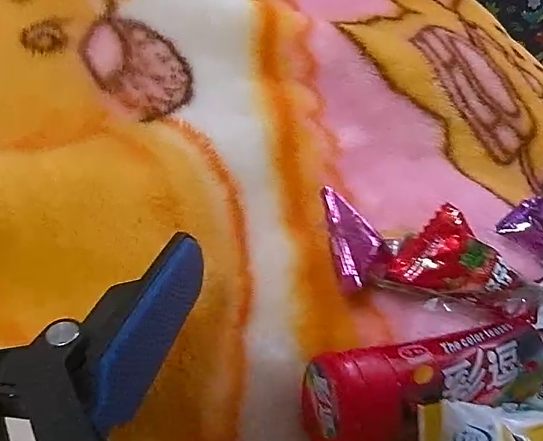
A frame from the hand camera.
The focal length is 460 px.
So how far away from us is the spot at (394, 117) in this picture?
~21.8 cm
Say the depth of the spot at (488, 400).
~13.8 cm
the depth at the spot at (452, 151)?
~22.4 cm
